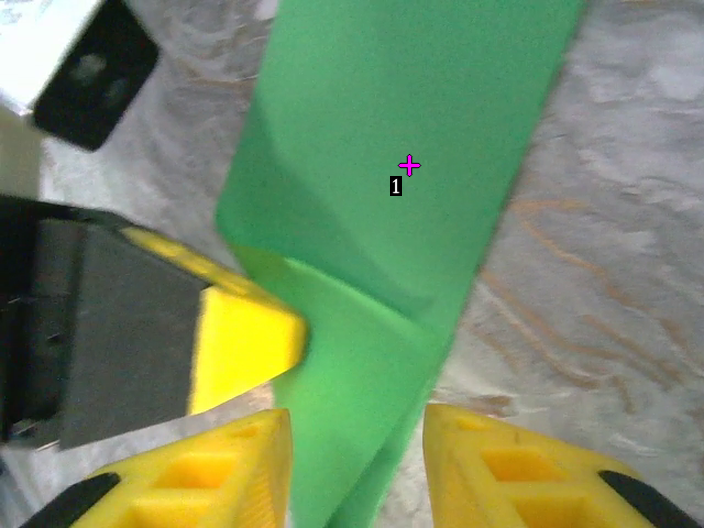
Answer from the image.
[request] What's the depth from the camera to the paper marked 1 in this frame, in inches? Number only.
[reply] 5
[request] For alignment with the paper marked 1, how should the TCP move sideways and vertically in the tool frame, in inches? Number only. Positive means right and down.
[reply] [1, -2]
